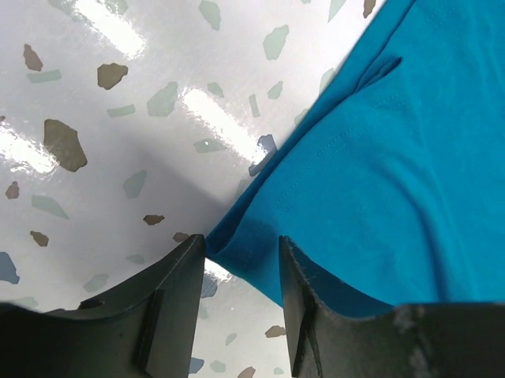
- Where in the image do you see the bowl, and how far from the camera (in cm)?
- I can't tell, because I don't see any bowl.
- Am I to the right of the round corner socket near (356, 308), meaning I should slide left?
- This image doesn't seem to have a round corner socket in it.
